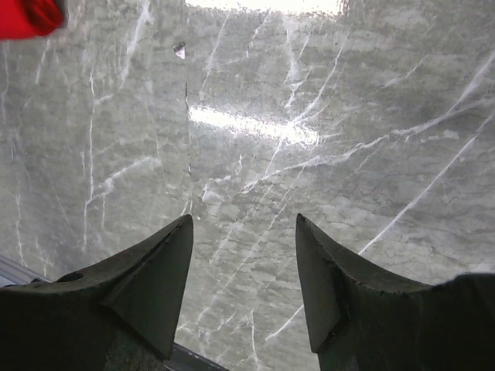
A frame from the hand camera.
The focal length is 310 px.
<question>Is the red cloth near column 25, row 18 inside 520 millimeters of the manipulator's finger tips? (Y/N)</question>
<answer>Y</answer>
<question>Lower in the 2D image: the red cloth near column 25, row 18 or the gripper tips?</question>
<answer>the gripper tips</answer>
